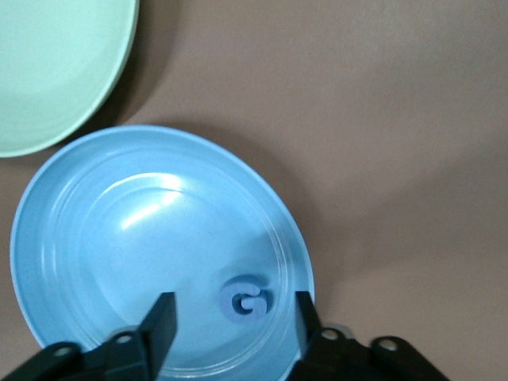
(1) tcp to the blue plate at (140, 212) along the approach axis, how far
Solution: Around 5 centimeters.
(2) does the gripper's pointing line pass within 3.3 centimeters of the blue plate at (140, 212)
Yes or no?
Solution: No.
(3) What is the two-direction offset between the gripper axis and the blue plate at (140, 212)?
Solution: 7 centimeters to the left, then 4 centimeters up.
